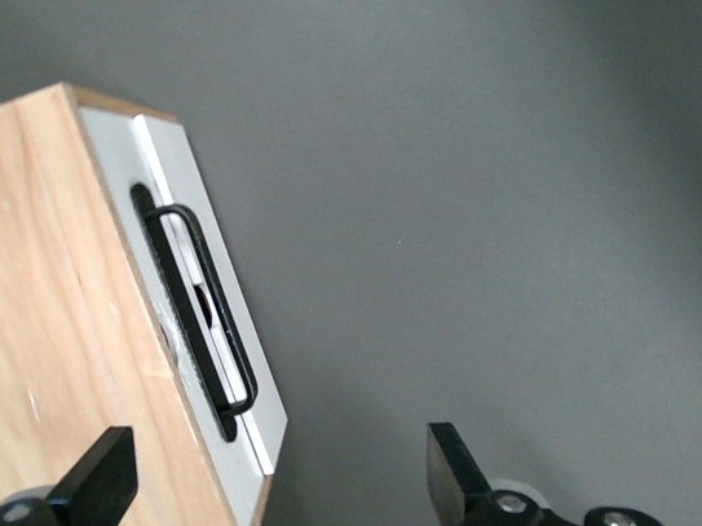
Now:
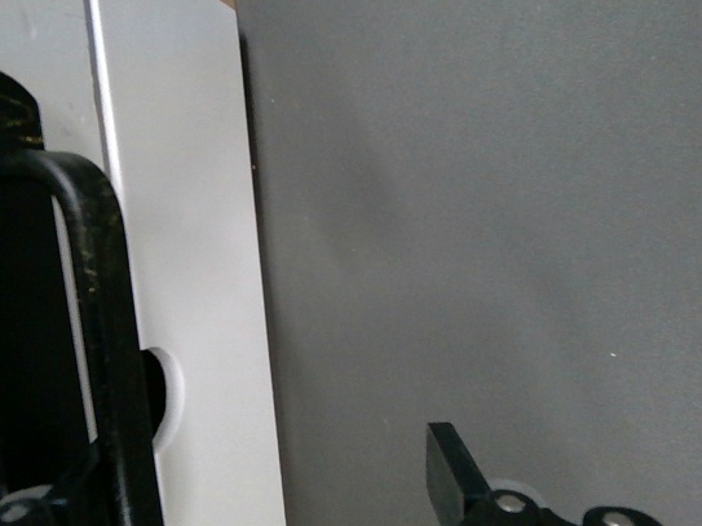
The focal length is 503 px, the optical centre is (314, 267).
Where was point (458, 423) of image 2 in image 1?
[344, 298]
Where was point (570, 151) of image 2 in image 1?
[354, 157]
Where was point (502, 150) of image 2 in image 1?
[325, 163]
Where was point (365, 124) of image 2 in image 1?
[259, 166]
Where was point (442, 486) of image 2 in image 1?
on the gripper
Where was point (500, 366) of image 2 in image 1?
[354, 263]
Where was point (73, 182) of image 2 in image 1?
[185, 211]
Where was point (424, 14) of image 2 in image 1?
[273, 110]
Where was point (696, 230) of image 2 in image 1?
[412, 178]
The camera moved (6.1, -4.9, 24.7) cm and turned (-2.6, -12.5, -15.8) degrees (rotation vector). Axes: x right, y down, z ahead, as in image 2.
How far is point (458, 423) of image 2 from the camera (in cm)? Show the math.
Same point in image 1: (344, 298)
Lens distortion: small
Corrected for the turn = (344, 298) rotated by (2.6, 12.5, 15.8) degrees = (449, 299)
Parallax in y = 299 - 423 = -124 px
Pixels from centre = 299 - 267 = 32 px
Depth = (focal length · move down - pixels from centre · move ahead) / parallax = (503 · (-4.9) - 32 · 24.7) / (-124) = (-2464.7 - 790.4) / (-124) = -3255.1 / (-124) = 26.3 cm
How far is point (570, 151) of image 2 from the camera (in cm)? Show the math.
Same point in image 1: (354, 157)
Lens distortion: small
Corrected for the turn = (354, 157) rotated by (2.6, 12.5, 15.8) degrees = (502, 159)
Parallax in x = 502 - 570 = -68 px
Pixels from centre = 502 - 314 = 188 px
Depth = (focal length · move right - pixels from centre · move ahead) / parallax = (503 · 6.1 - 188 · 24.7) / (-68) = (3068.3 - 4643.6) / (-68) = -1575.3 / (-68) = 23.2 cm
